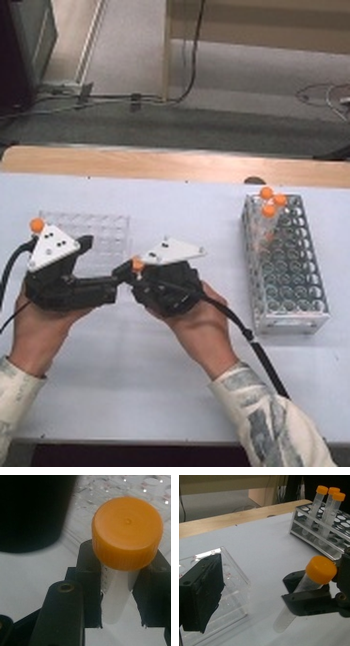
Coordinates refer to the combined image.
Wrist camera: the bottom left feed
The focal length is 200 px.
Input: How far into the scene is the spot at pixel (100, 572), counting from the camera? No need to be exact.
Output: 0.08 m
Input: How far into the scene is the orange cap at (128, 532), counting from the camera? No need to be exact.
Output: 0.06 m
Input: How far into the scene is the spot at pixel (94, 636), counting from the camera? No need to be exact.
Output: 0.18 m
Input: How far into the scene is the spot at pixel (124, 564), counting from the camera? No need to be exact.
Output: 0.06 m
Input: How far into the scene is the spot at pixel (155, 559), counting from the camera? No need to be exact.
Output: 0.08 m
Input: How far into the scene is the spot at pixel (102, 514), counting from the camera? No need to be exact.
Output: 0.06 m
